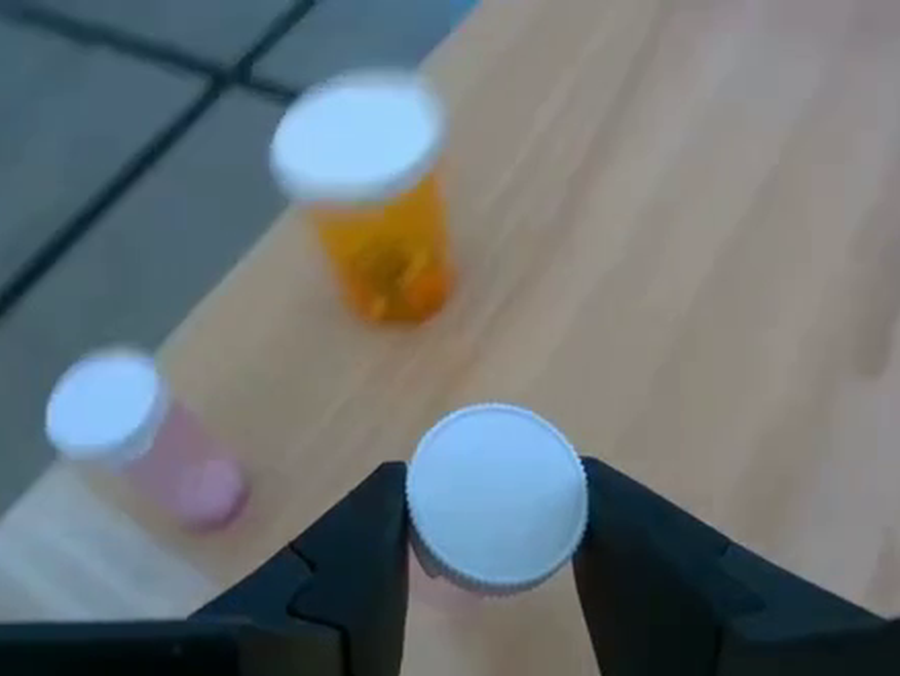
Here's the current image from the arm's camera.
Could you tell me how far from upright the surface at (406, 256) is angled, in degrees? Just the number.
1
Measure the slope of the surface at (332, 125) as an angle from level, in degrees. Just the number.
4
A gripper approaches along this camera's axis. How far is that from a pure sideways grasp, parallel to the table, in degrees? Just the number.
56
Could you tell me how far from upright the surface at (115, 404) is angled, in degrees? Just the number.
85
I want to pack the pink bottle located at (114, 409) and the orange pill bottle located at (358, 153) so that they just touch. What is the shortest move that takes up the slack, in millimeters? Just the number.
56
